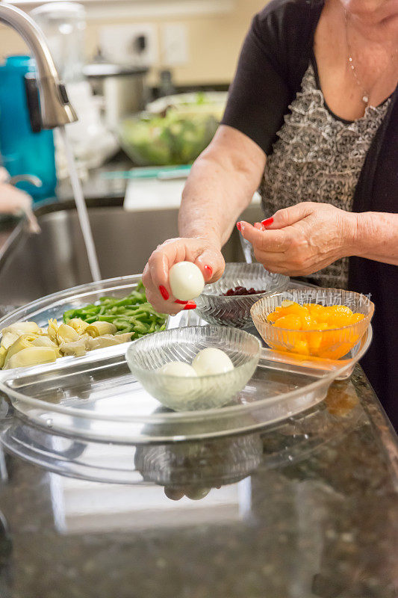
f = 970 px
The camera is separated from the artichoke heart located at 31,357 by 102.9 cm.
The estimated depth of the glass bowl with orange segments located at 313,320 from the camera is 102.7 cm.
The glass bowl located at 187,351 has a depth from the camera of 103.2 cm.
